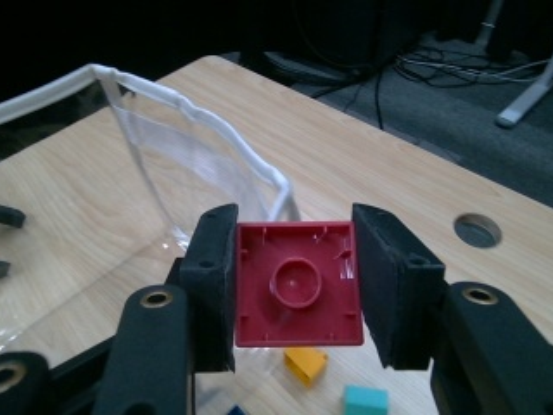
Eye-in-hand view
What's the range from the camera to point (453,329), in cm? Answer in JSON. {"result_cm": 6.5}
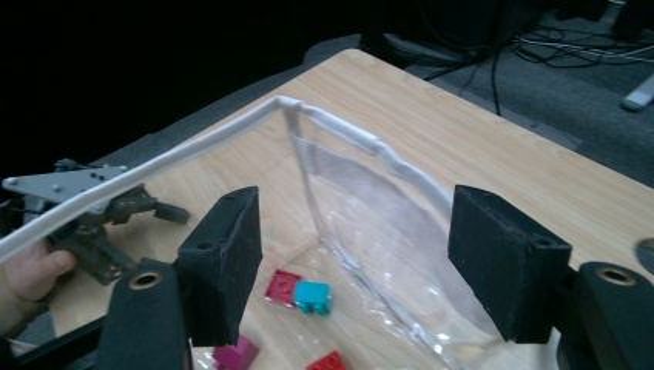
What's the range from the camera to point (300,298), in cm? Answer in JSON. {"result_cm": 31.6}
